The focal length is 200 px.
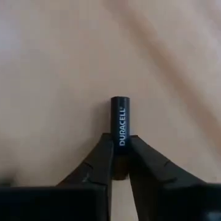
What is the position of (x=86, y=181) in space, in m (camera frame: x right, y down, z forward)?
(-0.007, 0.021, 0.059)

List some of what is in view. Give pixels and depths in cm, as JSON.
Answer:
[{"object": "battery", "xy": [121, 125], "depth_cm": 9.1}]

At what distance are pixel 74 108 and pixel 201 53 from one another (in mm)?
74

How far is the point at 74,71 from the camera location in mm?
100

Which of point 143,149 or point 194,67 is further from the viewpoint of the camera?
point 194,67

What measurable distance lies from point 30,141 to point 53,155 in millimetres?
13

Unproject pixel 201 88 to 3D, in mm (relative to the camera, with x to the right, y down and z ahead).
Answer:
(48, -12, 108)

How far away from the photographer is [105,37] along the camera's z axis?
0.102 metres

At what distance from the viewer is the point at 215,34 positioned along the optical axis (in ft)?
0.355

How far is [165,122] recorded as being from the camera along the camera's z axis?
10.6 cm

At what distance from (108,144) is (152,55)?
0.169 feet

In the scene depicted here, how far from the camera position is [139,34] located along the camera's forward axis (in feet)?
0.340

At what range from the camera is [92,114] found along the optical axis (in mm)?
101

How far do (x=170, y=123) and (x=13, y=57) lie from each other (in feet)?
0.284

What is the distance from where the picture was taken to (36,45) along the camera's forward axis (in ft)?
0.320

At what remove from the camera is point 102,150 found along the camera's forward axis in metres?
0.084

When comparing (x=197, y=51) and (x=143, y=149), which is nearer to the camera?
(x=143, y=149)
